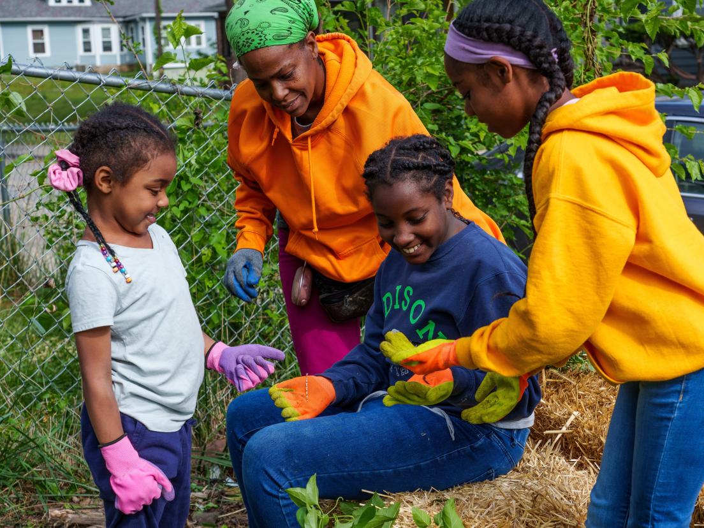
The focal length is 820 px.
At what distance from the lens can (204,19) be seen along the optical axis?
4515 centimetres

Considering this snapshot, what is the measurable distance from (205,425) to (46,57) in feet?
156

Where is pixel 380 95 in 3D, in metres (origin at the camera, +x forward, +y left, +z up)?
(2.72, -0.09, 0.56)

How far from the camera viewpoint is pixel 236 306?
13.0ft

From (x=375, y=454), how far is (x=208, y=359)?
0.65 metres

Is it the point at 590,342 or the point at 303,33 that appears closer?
the point at 590,342

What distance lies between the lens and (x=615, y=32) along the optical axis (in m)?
3.78

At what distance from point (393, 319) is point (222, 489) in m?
1.43

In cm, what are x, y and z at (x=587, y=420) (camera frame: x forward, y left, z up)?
(294, -85, -57)

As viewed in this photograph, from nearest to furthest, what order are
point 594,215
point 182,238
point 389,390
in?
point 594,215 → point 389,390 → point 182,238

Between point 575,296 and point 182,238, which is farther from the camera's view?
point 182,238

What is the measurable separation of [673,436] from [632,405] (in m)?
0.18

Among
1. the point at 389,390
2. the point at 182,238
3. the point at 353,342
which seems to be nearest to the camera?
the point at 389,390

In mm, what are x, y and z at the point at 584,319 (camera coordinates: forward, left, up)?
(1709, -487, -116)

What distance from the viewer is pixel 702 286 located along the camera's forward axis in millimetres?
1753

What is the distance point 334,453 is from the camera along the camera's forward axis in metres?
2.25

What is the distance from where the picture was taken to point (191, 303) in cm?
239

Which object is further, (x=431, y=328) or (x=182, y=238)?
(x=182, y=238)

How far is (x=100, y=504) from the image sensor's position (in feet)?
10.7

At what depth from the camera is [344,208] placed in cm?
276

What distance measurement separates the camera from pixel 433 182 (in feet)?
7.77

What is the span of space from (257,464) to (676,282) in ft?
3.92

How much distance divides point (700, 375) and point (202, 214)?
246cm
